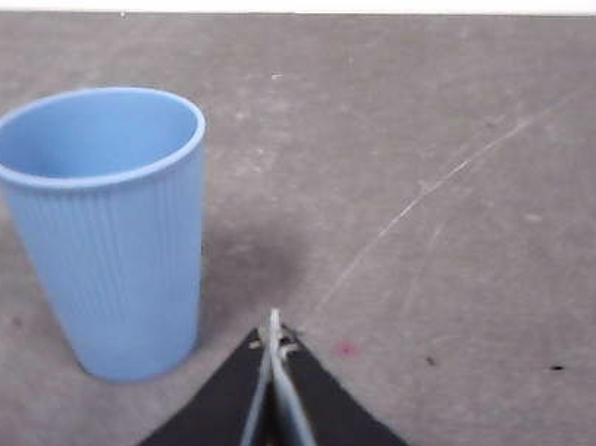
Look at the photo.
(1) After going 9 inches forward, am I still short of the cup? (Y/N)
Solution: N.
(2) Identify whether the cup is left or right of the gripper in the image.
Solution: Left.
